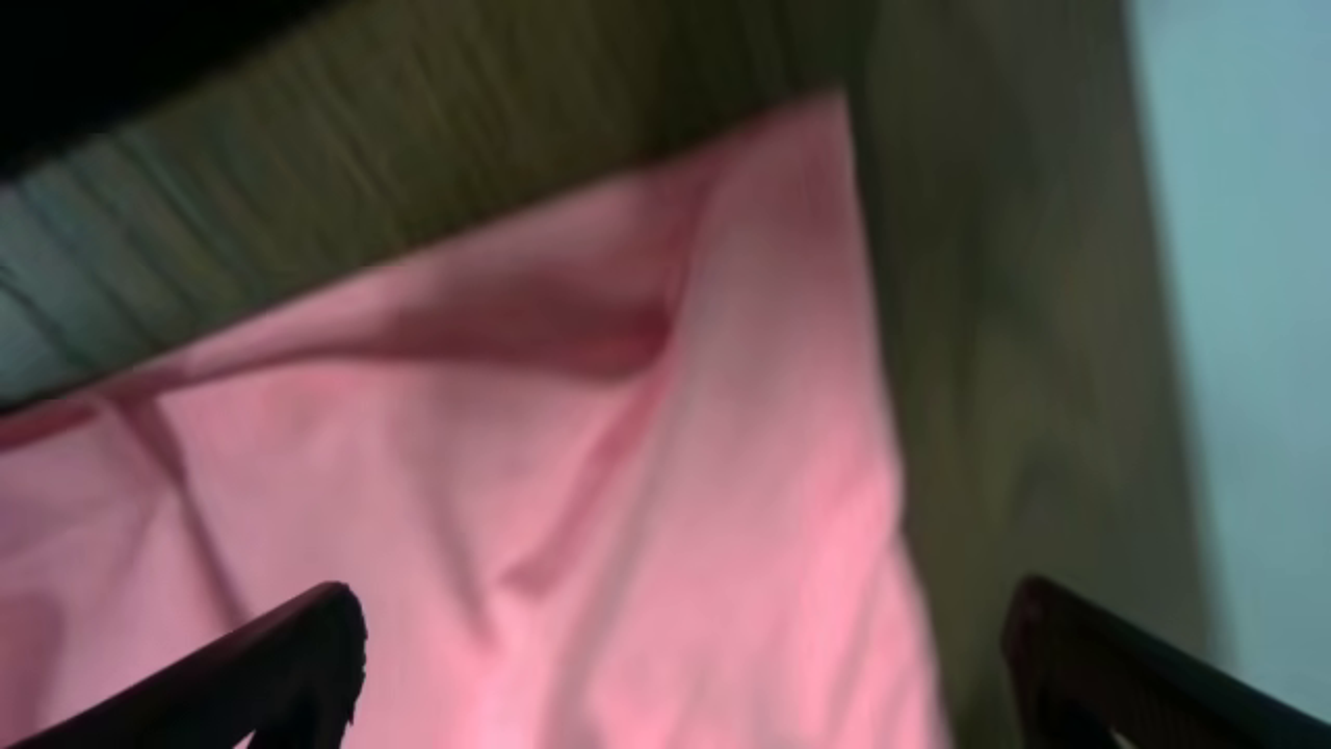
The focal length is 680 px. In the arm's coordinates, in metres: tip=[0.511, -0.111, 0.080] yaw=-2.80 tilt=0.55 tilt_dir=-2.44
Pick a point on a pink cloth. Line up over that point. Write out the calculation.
Pink cloth: pixel (547, 435)
Going straight down, the gripper lands at: (499, 432)
Gap right in the picture ≈ 0.012 m
Gap up in the picture ≈ -0.003 m
Picture right, in the arm's axes = (cos(yaw), sin(yaw)) = (cos(-2.80), sin(-2.80)) = (-0.942, -0.335)
Picture up, in the arm's axes = (-sin(yaw), cos(yaw)) = (0.335, -0.942)
Move = gap right × picture right + gap up × picture up = 0.012 × (-0.942, -0.335) + (-0.003) × (0.335, -0.942) = (-0.012, -0.001) m
Target = tip + move = (0.511, -0.111) + (-0.012, -0.001) = (0.499, -0.112) m
Length of the move = √((-0.012)² + (-0.001)²) = 0.012 m
Lined up already (within 0.02 m)? 0.012 < 0.02, so yes
